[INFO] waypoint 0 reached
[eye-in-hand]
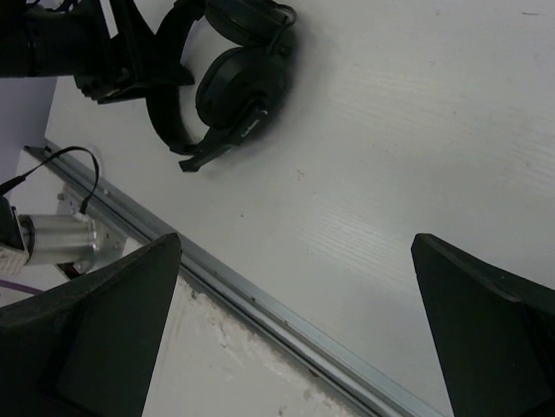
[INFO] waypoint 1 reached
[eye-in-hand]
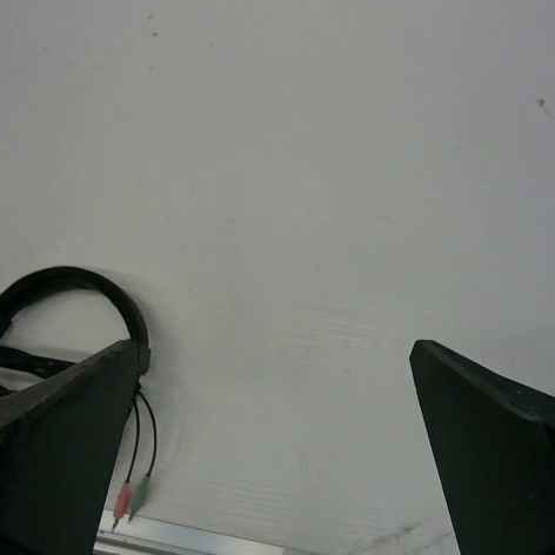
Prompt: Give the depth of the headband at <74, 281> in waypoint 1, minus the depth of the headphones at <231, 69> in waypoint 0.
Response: 11.8 centimetres

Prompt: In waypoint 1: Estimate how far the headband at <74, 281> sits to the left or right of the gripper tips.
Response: 18.8 centimetres to the left

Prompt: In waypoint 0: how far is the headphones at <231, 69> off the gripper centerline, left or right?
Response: 5.2 centimetres to the left

